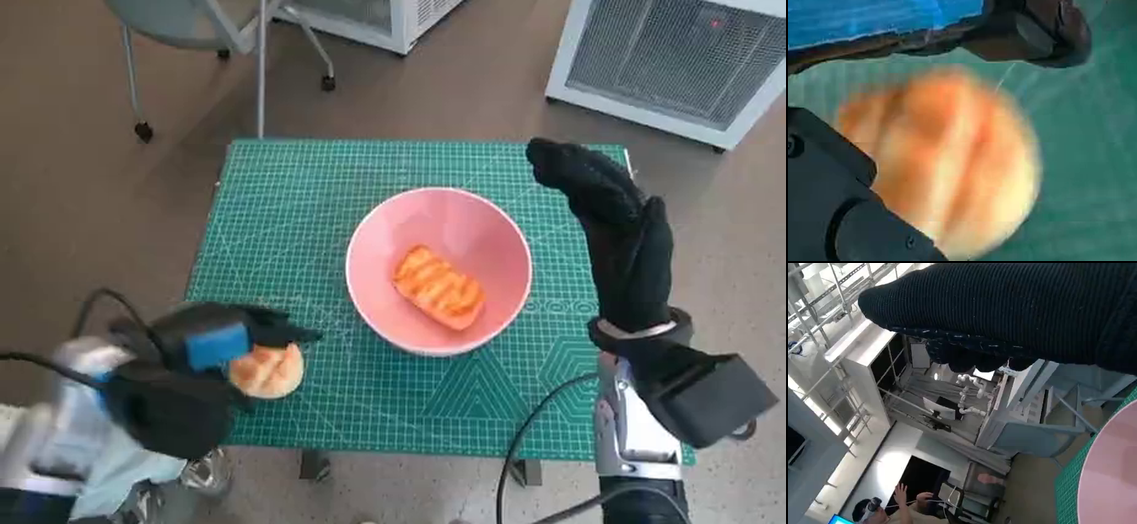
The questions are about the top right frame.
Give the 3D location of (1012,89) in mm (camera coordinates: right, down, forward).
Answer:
(24, -19, 228)

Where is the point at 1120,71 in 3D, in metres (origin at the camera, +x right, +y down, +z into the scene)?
(0.077, -0.029, 0.232)

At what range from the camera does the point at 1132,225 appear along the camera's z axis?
0.19 meters

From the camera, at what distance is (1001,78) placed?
231 mm

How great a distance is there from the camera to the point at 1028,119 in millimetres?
219

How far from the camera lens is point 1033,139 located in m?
0.21

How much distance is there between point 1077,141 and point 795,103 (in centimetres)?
13.0

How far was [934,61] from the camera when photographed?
0.780 feet

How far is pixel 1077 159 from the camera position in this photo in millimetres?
208

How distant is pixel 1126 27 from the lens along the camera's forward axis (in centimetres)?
24.5

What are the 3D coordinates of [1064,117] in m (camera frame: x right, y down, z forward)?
(0.047, -0.006, 0.220)

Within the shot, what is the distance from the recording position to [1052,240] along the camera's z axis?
191 millimetres

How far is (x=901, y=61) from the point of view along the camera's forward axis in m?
0.24
